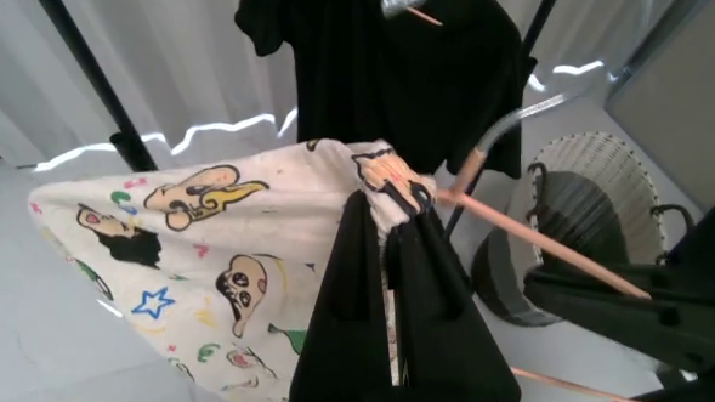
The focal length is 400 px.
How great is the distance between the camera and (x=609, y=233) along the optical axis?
42.97 inches

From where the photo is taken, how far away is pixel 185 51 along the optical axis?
4.211ft

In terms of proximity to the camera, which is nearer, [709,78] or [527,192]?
[527,192]

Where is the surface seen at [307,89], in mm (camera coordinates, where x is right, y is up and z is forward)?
(-92, 208, 734)

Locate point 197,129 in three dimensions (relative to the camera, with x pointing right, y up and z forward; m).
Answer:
(-0.643, 0.287, 1.562)

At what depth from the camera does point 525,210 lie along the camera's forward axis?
900mm

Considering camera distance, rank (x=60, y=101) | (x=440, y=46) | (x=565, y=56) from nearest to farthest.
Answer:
1. (x=440, y=46)
2. (x=60, y=101)
3. (x=565, y=56)

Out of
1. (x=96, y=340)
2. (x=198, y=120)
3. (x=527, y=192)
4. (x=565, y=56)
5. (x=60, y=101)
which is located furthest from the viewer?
(x=565, y=56)

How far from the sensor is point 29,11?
1.033 m

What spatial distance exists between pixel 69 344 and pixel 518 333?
133.0cm

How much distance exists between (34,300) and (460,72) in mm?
1381

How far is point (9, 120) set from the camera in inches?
49.01

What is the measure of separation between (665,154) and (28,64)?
89.35 inches

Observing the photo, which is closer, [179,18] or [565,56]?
[179,18]

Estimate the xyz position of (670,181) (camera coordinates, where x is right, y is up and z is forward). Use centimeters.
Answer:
(122.0, 7.5, 154.9)

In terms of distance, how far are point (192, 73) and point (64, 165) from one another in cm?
61.6

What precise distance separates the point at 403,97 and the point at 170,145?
46.47 inches

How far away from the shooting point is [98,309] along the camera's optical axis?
1.157 m

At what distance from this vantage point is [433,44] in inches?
21.21

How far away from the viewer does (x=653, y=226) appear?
2.972 feet

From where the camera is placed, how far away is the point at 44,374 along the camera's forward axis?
1.051 metres

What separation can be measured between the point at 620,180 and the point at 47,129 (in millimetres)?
1832

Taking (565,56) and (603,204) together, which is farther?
(565,56)
